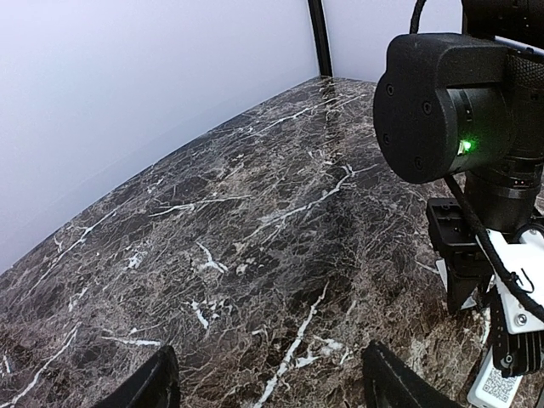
sensor-to-point x=300, y=351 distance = 9 inches
est. distance point x=422, y=223 to point x=83, y=34 = 25 inches
camera-to-point x=434, y=302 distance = 9 inches
farther one between point x=422, y=223 and point x=83, y=34 = point x=83, y=34
